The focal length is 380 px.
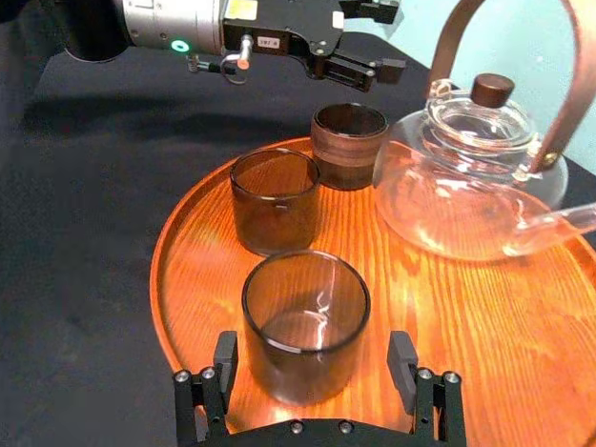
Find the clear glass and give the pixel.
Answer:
(306, 327)

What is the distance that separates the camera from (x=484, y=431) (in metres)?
0.197

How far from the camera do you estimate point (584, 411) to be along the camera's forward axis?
0.204 m

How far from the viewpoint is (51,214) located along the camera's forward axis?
328mm

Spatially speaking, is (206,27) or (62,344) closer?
(62,344)

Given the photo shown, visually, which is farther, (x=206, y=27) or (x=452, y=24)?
(x=206, y=27)

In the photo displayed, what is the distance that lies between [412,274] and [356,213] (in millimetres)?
79

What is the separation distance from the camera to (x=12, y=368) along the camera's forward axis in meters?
0.222

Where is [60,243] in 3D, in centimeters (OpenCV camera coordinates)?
(-19.2, 1.6, 30.2)

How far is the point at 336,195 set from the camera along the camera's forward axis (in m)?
0.353

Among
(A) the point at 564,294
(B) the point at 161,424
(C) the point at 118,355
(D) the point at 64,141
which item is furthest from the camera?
(D) the point at 64,141

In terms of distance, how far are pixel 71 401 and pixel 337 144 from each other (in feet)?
0.866

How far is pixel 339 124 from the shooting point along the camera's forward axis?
375 mm

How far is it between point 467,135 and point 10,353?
329mm

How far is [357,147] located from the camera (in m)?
0.326

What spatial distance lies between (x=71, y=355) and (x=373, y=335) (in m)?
0.189

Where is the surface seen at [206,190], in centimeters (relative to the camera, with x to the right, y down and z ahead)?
(-8.4, -3.1, 34.7)

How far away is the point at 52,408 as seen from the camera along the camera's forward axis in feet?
0.673
